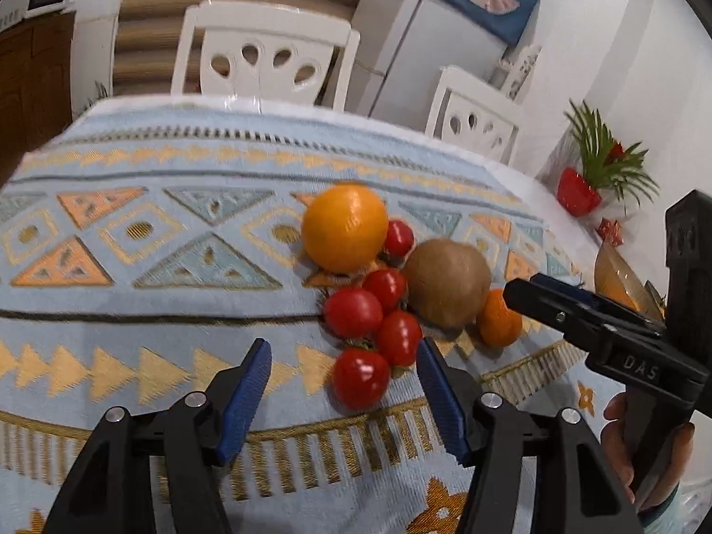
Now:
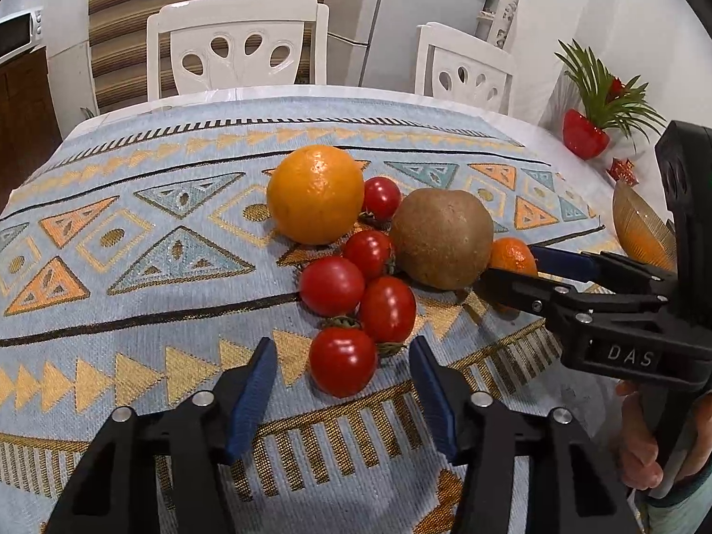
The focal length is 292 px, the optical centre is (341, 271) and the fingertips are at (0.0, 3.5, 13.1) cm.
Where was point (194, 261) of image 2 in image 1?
[225, 270]
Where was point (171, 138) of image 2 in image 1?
[202, 141]
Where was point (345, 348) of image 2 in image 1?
[365, 368]
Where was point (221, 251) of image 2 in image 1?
[251, 265]
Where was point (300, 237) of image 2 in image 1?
[328, 264]
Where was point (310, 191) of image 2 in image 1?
[347, 227]
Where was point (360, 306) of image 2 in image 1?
[377, 333]
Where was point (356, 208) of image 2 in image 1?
[378, 246]
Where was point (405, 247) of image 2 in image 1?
[418, 287]
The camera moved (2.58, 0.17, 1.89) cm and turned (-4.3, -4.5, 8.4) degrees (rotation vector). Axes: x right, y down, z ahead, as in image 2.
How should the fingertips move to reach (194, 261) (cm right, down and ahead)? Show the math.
Match in image 1: (225, 270)
Lens distortion: too large to triangulate
Depth ≈ 14.6 cm
Right of the camera ≈ -8.1 cm
Down from the camera ≈ -0.6 cm
Offset = (right, down, depth) − fingertips = (-8.1, -0.6, 14.6) − (0.0, 3.5, 13.1) = (-8.1, -4.1, 1.5) cm
If I closed now, would that point be between the fingertips? no
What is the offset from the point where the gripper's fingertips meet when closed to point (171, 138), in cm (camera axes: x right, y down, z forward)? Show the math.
Match in image 1: (202, 141)
Lens distortion: too large to triangulate
Depth ≈ 21.1 cm
Right of the camera ≈ -15.4 cm
Down from the camera ≈ -12.0 cm
Offset = (right, down, depth) − fingertips = (-15.4, -12.0, 21.1) − (0.0, 3.5, 13.1) = (-15.4, -15.5, 8.0) cm
If I closed now, would that point be between the fingertips? no
